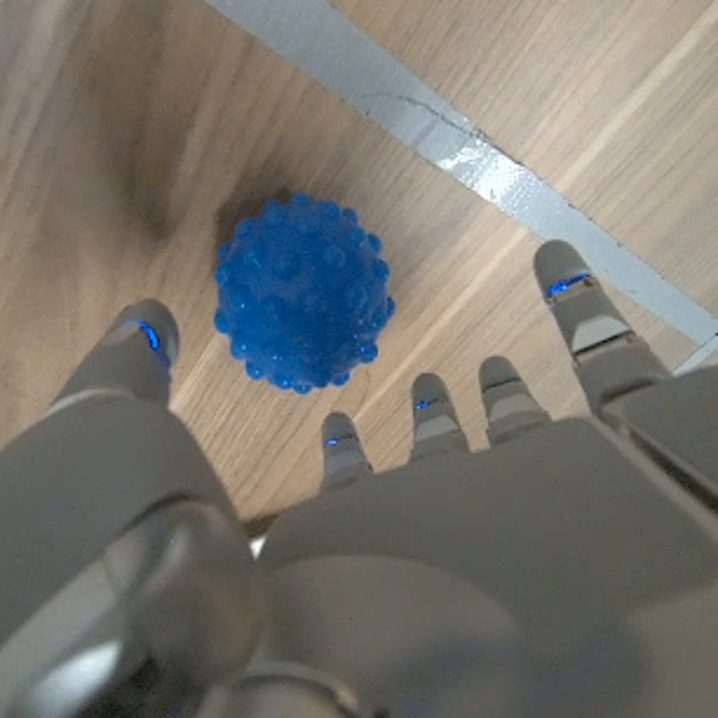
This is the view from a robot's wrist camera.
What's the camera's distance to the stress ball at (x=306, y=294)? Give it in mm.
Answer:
~157 mm
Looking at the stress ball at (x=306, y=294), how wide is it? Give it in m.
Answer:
~0.056 m
